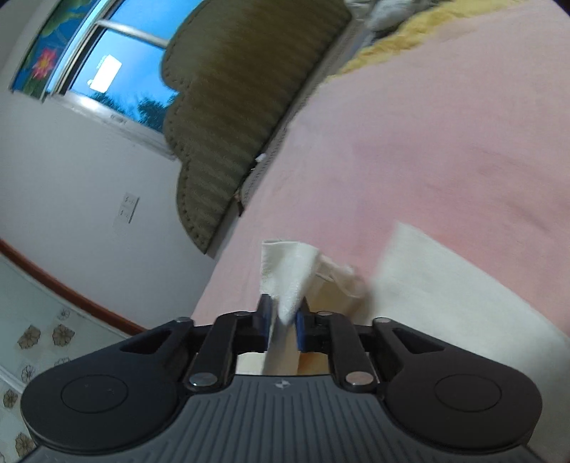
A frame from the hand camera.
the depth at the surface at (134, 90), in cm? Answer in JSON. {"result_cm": 112.4}
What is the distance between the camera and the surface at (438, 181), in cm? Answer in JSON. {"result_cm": 13.5}
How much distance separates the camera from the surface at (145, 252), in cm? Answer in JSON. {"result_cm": 141.3}
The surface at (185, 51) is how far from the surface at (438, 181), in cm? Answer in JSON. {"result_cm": 141.8}
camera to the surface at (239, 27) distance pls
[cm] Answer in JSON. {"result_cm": 101.3}
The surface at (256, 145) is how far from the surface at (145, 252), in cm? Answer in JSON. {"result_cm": 87.2}
